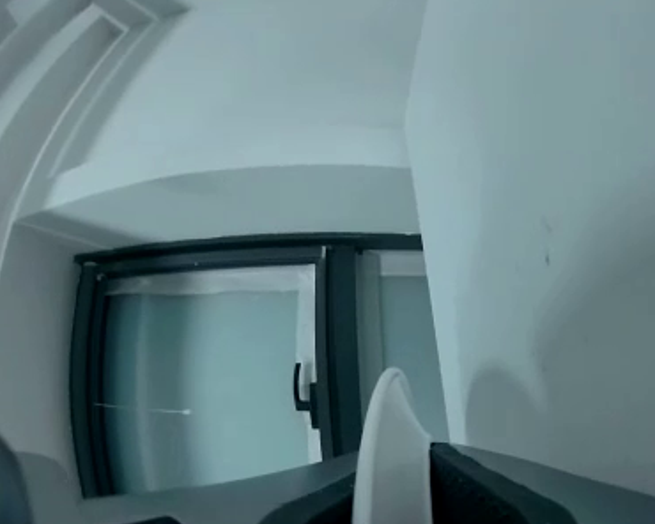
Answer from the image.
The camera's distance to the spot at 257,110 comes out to 21.9 inches.
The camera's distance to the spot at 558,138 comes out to 3.1 inches.
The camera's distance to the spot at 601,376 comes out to 2.0 inches.
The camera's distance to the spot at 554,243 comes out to 3.1 inches.
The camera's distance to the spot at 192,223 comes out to 27.6 inches.
